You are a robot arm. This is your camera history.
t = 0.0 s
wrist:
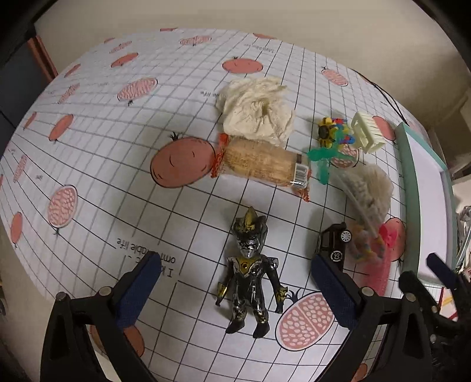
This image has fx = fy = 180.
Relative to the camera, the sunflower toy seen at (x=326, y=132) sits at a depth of 18.1 centimetres.
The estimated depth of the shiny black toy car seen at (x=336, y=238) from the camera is 14.1 centimetres.
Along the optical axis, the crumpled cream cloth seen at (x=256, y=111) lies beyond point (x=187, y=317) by 3.6 centimetres.
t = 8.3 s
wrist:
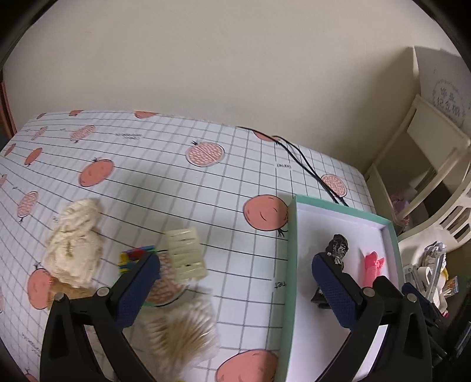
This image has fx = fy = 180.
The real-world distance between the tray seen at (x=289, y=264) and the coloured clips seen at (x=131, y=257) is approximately 18.0 centimetres.
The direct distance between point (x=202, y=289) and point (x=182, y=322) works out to 5.2 centimetres.
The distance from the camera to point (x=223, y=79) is 35.4 centimetres.
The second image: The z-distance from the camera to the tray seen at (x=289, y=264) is 20.6 centimetres.
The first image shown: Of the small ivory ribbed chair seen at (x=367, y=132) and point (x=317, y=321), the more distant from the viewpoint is the small ivory ribbed chair seen at (x=367, y=132).
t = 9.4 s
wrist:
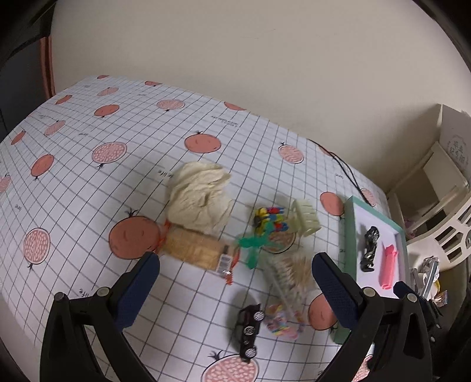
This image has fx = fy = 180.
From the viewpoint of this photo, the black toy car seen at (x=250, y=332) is 15.4 centimetres away.
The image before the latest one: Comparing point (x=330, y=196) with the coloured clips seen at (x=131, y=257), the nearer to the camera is the coloured clips seen at (x=131, y=257).
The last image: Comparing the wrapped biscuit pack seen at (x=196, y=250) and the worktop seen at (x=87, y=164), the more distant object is the worktop.
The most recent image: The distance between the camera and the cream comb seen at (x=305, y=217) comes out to 23.8 centimetres.
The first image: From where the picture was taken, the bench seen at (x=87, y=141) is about 19.2 centimetres away.
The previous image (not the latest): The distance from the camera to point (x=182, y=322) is 13.4 centimetres.
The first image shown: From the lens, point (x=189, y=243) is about 16.2 centimetres away.
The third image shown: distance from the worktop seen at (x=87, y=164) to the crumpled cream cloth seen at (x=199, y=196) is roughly 23.0 centimetres
